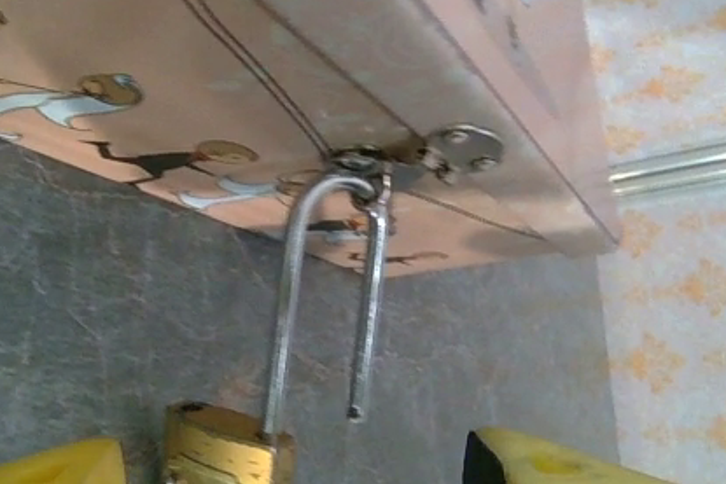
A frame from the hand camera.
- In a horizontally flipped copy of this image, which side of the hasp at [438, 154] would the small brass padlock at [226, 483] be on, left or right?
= right
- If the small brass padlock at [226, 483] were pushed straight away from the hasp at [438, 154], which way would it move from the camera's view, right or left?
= left
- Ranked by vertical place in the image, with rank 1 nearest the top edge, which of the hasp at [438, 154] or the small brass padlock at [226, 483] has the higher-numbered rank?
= the small brass padlock
